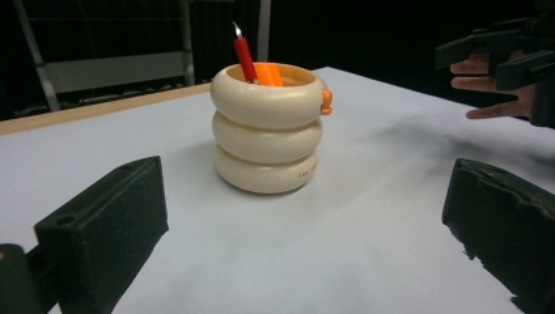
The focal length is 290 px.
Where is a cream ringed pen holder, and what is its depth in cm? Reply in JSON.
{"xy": [266, 124], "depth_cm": 22.3}
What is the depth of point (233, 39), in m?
2.434
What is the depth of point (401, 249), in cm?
21.9
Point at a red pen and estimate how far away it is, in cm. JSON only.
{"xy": [240, 42], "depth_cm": 26.0}
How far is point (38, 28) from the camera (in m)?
1.351
